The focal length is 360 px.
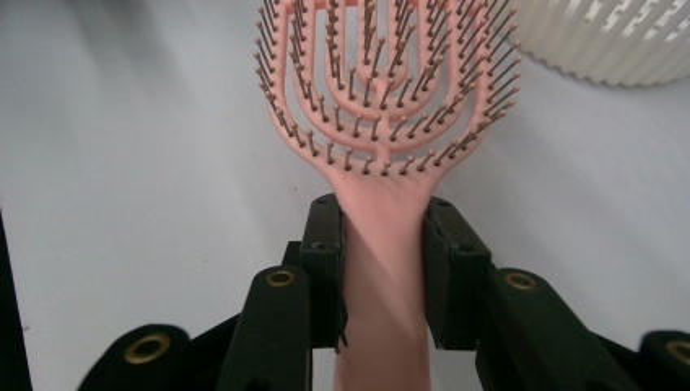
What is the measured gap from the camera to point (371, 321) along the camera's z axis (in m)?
0.08

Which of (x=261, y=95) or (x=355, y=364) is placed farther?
(x=261, y=95)

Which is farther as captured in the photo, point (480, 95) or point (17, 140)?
point (17, 140)

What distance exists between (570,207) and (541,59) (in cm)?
7.9

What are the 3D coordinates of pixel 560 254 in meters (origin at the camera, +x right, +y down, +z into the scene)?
(0.088, 0.024, 0.142)

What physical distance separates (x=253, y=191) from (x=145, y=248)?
0.180ft

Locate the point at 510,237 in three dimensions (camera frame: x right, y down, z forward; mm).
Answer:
(69, 17, 147)

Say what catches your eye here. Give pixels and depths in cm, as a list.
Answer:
- handle (383, 245): 7.8 cm

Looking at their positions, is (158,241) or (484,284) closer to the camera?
(484,284)

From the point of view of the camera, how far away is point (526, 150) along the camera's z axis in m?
0.16

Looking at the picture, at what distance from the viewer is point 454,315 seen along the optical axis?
2.78 inches

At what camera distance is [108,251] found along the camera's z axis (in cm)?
16.2

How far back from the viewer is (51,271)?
0.529 ft

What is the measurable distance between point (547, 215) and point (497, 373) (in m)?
0.11

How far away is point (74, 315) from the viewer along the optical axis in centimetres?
15.2

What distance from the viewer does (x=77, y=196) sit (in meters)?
0.18

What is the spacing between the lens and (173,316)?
0.15m

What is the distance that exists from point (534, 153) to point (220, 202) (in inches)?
5.80
